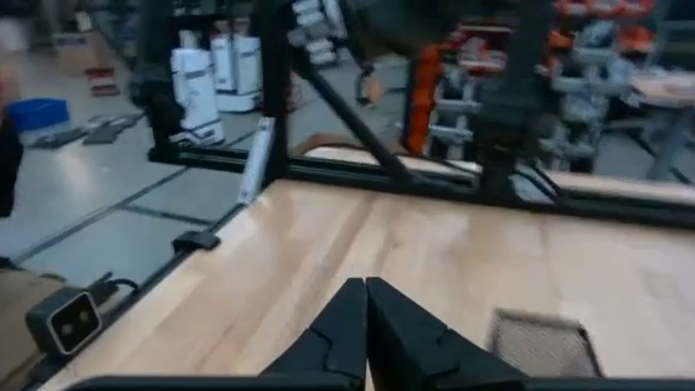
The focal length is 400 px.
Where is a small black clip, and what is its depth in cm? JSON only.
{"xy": [195, 240], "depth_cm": 50.9}
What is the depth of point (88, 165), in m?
3.054
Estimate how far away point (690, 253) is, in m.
0.490
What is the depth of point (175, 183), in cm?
275.3
